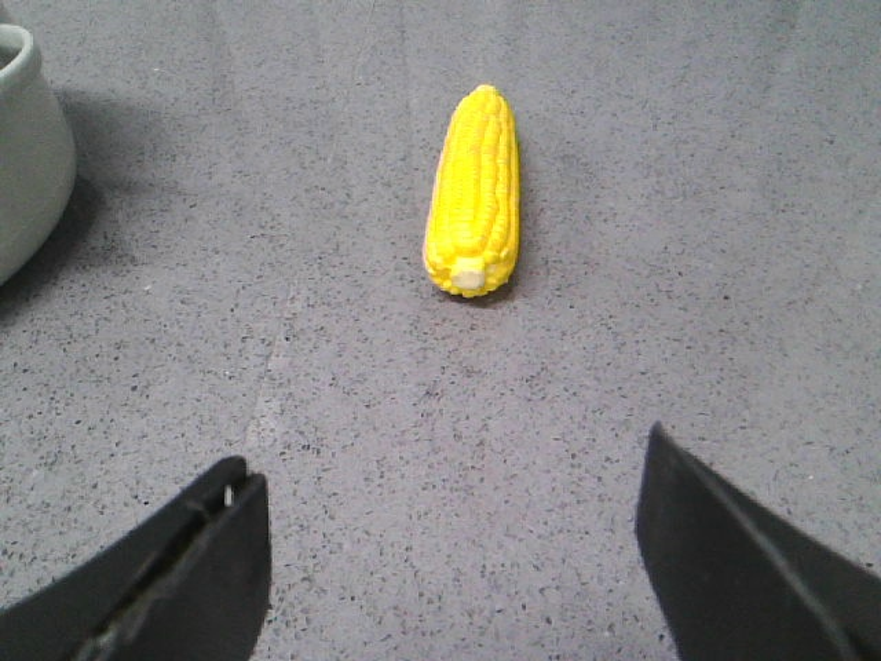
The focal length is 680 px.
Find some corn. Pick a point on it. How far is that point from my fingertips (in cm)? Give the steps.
Where the fingertips would meet: pixel (453, 500), depth ≈ 11.7 cm
Corn: pixel (472, 227), depth ≈ 34.3 cm
Forward = object depth − fingertip depth = 34.3 − 11.7 = 22.6 cm
Right of the fingertips ≈ 1.6 cm
Down from the fingertips ≈ -7.6 cm
Distance = √(forward² + right² + down²) = √(22.6² + 1.6² + (-7.6)²) = 23.9 cm
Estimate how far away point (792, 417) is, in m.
0.319
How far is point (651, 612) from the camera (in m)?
0.263
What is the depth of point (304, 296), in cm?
37.5
